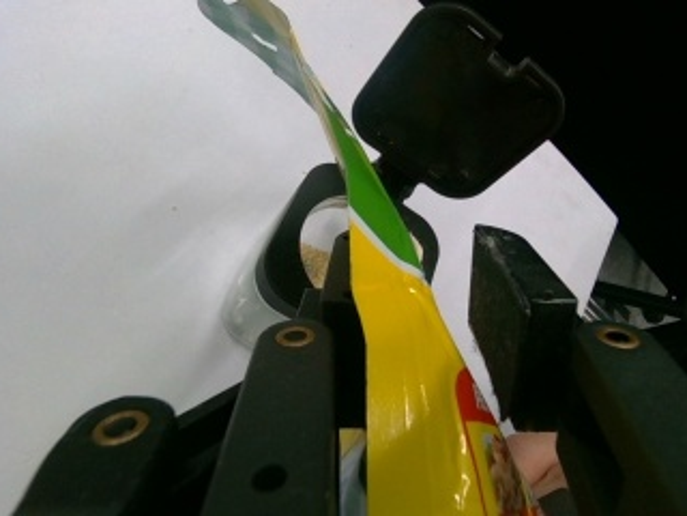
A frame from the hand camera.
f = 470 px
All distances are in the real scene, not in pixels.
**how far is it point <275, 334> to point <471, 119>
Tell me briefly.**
Somewhere around 151 mm.

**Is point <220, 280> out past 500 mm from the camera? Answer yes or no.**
no

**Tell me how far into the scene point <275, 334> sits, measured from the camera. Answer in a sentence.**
The camera is 76 mm from point <275, 334>.

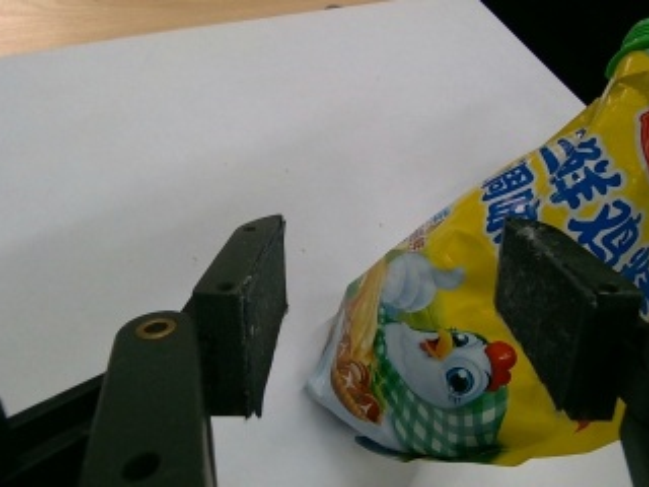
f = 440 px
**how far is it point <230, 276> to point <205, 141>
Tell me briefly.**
Somewhere around 213 mm.

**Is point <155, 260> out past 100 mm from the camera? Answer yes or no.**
yes

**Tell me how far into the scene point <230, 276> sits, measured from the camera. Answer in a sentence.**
The camera is 80 mm from point <230, 276>.

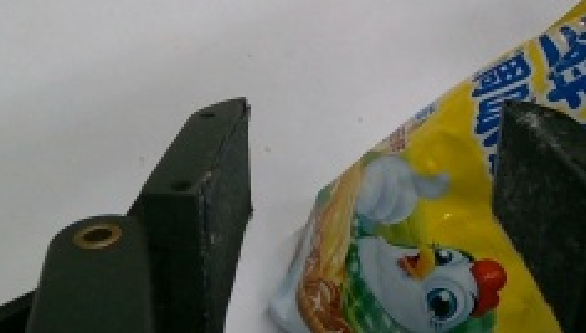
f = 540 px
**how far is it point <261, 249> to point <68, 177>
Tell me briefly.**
Somewhere around 87 mm.

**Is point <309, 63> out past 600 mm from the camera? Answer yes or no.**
no

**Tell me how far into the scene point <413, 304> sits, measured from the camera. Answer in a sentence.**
The camera is 170 mm from point <413, 304>.

